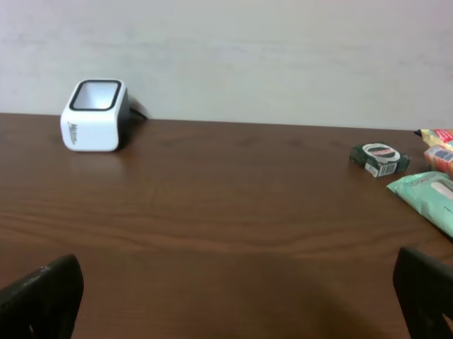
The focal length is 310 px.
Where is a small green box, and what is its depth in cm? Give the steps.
Location: (377, 156)
Opposite edges: (355, 147), (402, 172)
Span in the image = √((402 − 355)² + (172 − 147)²) = 53 px
True span ≈ 7.9 cm
Distance = focal length × true span / span in the image = 310 × 7.9 / 53 = 46.2 cm
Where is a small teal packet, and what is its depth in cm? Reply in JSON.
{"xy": [437, 197], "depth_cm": 37.3}
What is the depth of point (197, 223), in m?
0.36
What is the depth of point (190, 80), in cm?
58.2
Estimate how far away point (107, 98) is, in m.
0.50
